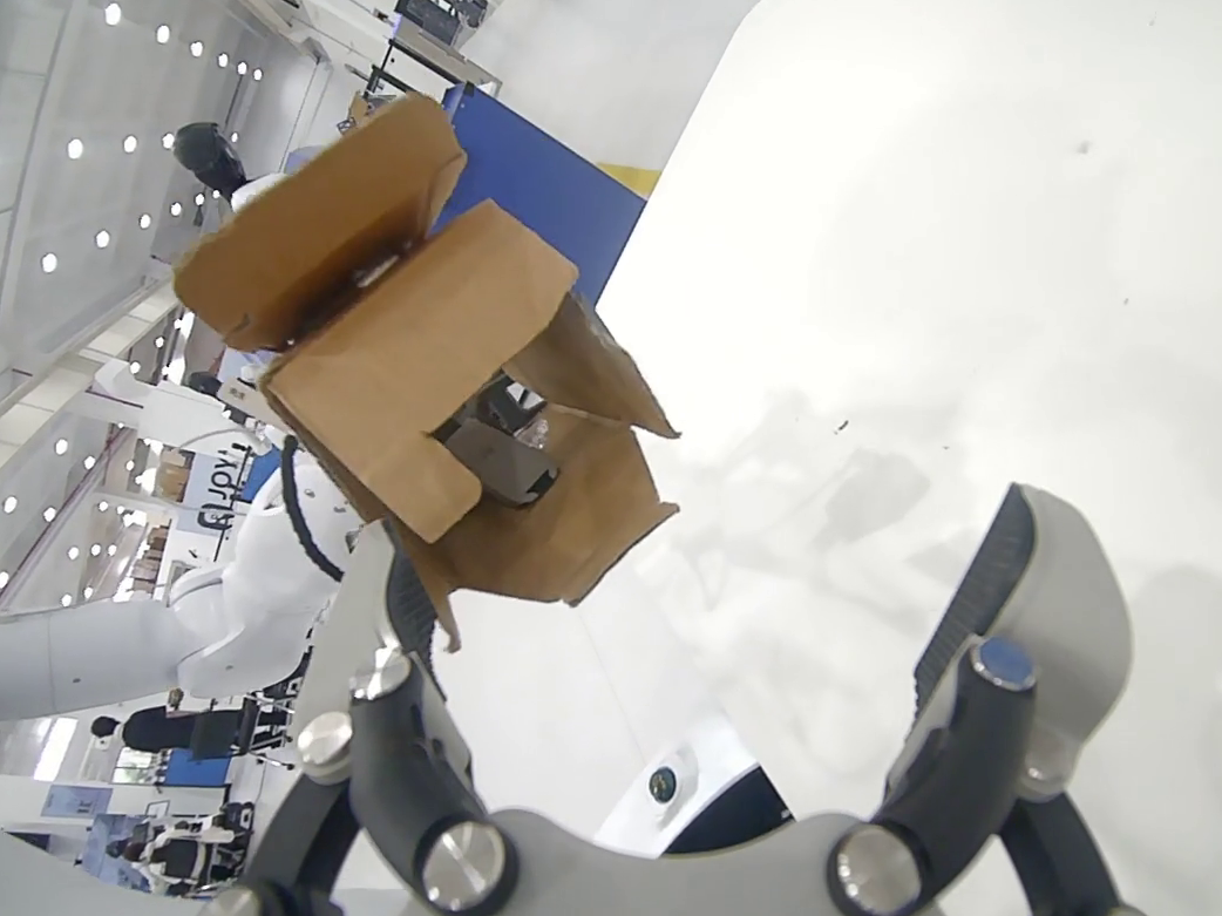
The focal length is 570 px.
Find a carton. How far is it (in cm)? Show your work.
Pixel: (386, 321)
Endpoints: (292, 176), (605, 571)
Span in pixels = sqrt((605 - 292)**2 + (571 - 176)**2) = 504 px
Physical span ~ 13.3 cm
Depth = focal length * physical span / span in pixels = 570 * 13.3 / 504 = 15.0 cm
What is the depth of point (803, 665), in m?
0.35
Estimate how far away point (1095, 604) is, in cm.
7.7
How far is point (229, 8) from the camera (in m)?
4.90
